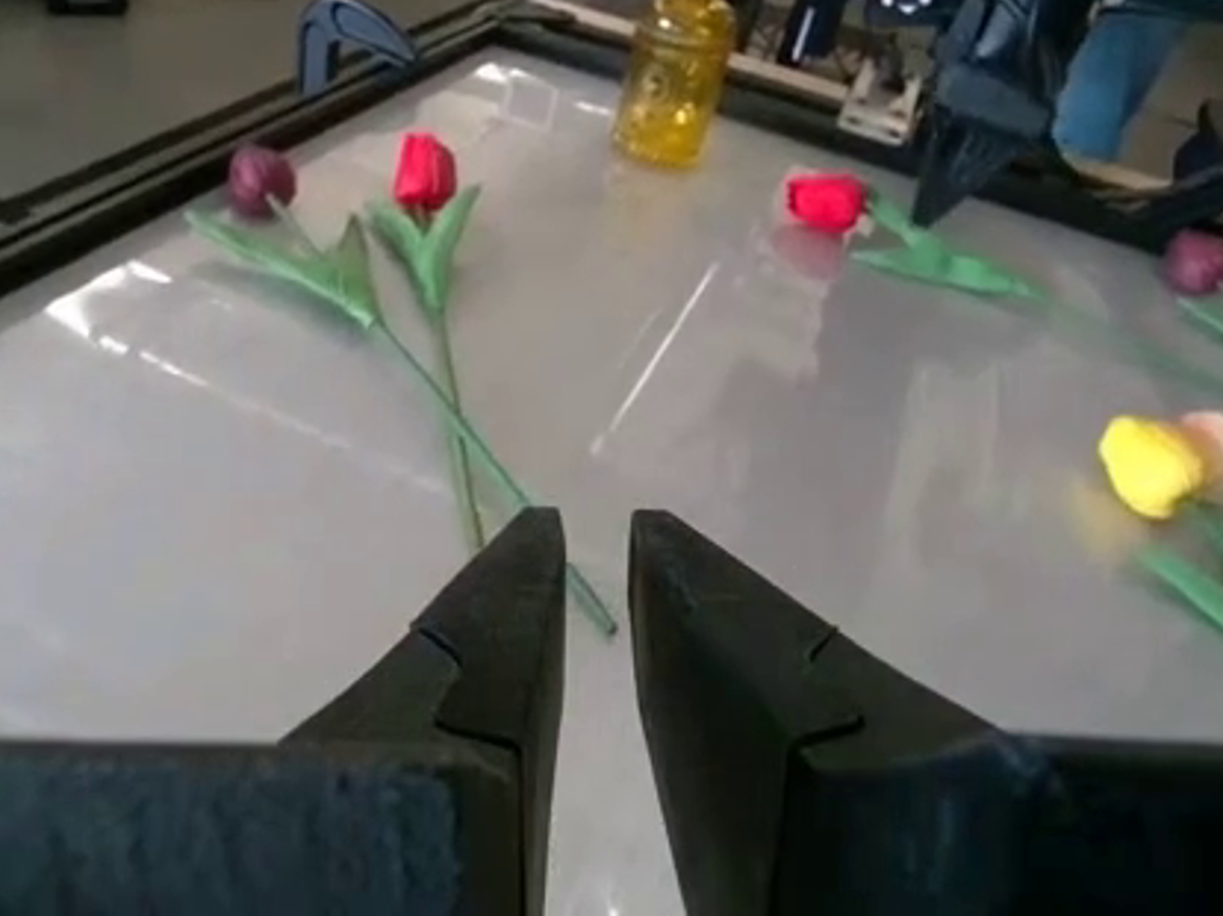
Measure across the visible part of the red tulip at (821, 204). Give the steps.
Actual span: about 4.3 cm
Edges: (788, 204), (861, 204)
Span in pixels = 861 - 788 = 73 px
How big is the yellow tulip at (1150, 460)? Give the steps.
Actual span: about 3.8 cm
Edges: (1116, 494), (1181, 430)
Span in pixels = sqrt((1181 - 1116)^2 + (494 - 430)^2) = 91 px
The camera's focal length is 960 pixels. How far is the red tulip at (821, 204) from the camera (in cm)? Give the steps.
Distance from the camera = focal length * actual span / span in pixels = 960 * 4.3 / 73 = 56.5 cm
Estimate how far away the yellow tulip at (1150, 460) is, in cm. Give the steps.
Distance from the camera = focal length * actual span / span in pixels = 960 * 3.8 / 91 = 40.1 cm
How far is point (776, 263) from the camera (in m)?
0.548
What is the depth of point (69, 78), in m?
2.672
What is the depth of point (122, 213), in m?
0.464
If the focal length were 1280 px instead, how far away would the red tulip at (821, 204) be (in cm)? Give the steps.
Distance from the camera = focal length * actual span / span in pixels = 1280 * 4.3 / 73 = 75.4 cm
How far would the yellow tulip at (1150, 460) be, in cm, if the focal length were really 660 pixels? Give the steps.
Distance from the camera = focal length * actual span / span in pixels = 660 * 3.8 / 91 = 27.6 cm
